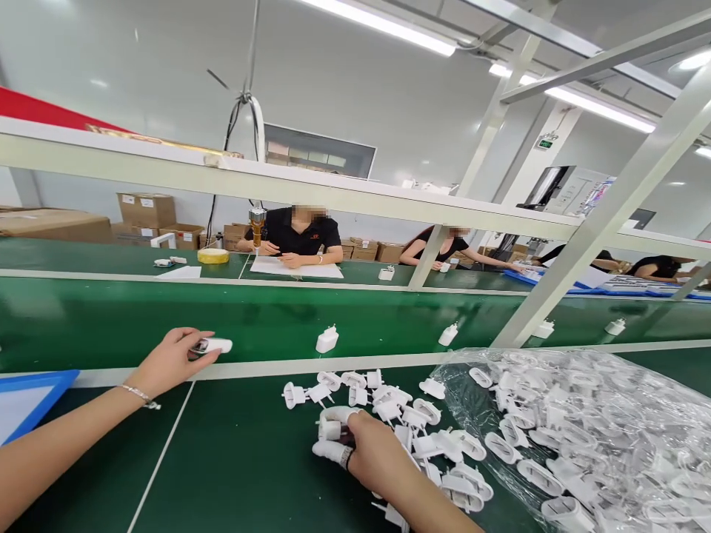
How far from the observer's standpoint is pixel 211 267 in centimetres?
99.3

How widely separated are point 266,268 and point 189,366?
0.641m

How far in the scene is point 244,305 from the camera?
1.056 meters

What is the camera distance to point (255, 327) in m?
1.035

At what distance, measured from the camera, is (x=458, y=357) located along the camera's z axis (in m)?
0.479

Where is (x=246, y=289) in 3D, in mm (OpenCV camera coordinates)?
(-475, 135, 997)

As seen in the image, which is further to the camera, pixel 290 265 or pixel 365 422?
pixel 290 265

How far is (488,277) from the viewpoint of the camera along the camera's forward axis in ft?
6.275

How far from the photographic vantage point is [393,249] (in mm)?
3926

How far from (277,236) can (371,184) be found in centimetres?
91.4

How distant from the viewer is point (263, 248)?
3.214ft

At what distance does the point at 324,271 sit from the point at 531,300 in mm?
737

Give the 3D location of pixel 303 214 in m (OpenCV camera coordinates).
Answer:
(-0.280, -0.368, 1.240)

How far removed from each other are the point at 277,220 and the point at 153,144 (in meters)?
0.899

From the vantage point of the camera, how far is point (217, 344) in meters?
0.377

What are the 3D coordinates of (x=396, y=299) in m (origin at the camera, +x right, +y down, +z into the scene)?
(0.185, 0.204, 1.096)

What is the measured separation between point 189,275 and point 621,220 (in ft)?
3.766

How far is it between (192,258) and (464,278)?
1.846 m

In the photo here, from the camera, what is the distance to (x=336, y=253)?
3.873 ft
